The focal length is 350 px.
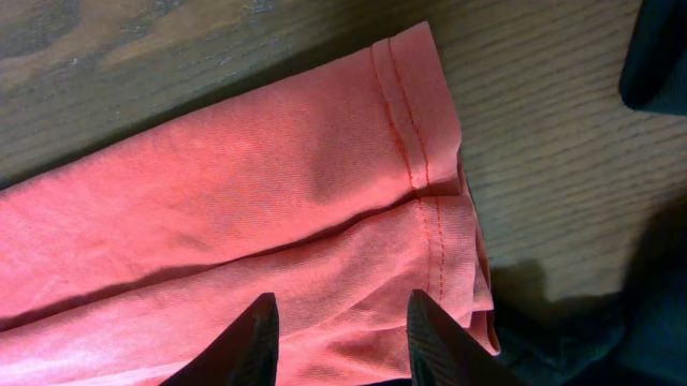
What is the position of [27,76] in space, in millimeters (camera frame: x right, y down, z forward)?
(-125, -46, 138)

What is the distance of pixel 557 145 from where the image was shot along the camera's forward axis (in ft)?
0.444

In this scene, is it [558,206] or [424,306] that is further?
[558,206]

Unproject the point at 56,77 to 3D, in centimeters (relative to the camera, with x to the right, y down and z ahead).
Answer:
(-11.3, -4.5, 13.7)

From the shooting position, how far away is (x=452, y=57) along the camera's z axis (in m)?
0.126

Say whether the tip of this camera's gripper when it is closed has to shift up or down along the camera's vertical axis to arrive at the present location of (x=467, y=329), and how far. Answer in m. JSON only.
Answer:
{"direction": "down", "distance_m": 0.025}

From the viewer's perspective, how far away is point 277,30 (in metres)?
0.126

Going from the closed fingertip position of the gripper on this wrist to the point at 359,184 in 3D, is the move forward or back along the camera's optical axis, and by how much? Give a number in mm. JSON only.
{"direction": "forward", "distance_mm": 39}

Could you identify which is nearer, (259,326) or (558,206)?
(259,326)

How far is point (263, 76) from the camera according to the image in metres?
0.133

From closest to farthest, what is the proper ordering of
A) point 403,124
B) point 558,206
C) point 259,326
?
point 259,326
point 403,124
point 558,206

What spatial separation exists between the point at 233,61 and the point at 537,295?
168 millimetres

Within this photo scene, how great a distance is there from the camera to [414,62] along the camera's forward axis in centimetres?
11.6

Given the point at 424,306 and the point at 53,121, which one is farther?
the point at 53,121

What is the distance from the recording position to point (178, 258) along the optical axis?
0.159 metres

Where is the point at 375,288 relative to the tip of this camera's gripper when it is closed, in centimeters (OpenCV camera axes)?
(1.5, 0.6, 5.2)

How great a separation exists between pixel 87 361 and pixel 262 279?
0.115 meters

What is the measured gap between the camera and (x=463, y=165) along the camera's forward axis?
14.1 cm

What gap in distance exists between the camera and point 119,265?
0.541 ft

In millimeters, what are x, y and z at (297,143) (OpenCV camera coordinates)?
(-16, -18, 133)

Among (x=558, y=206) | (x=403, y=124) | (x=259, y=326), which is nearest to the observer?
(x=259, y=326)

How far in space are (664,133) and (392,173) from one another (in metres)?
0.105

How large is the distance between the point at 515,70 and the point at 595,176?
2.20 inches

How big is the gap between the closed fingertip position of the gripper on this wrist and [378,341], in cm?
8.1

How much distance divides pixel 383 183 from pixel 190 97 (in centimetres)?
8.3

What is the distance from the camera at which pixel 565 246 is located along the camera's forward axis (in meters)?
0.151

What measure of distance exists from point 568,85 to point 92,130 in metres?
0.189
